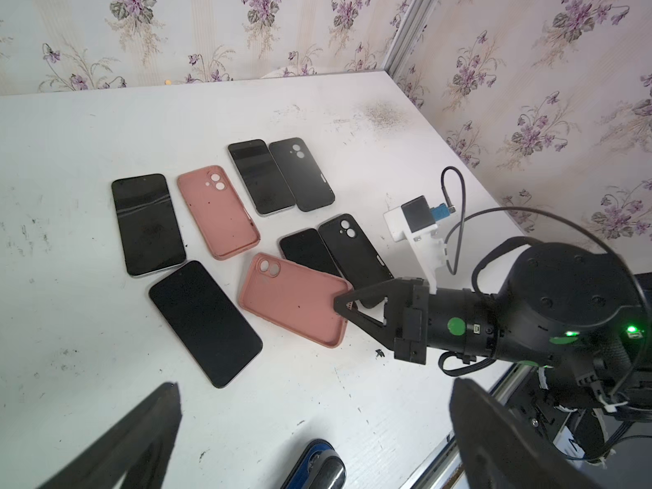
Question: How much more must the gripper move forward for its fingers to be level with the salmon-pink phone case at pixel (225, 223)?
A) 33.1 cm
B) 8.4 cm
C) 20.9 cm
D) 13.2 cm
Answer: A) 33.1 cm

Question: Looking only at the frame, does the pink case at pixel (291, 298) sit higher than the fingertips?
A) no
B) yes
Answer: B) yes

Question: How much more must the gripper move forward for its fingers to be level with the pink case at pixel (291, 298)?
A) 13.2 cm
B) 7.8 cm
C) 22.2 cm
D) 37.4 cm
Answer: C) 22.2 cm

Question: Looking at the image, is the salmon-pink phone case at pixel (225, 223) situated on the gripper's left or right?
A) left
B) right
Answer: A) left

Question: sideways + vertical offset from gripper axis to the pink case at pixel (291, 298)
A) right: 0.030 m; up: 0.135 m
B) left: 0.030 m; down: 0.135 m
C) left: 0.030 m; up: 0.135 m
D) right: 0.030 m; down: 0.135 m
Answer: B) left: 0.030 m; down: 0.135 m

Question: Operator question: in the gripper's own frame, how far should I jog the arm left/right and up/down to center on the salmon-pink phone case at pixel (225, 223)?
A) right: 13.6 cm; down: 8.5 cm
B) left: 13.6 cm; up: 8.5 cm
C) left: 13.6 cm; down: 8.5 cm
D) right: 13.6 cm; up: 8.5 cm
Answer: C) left: 13.6 cm; down: 8.5 cm

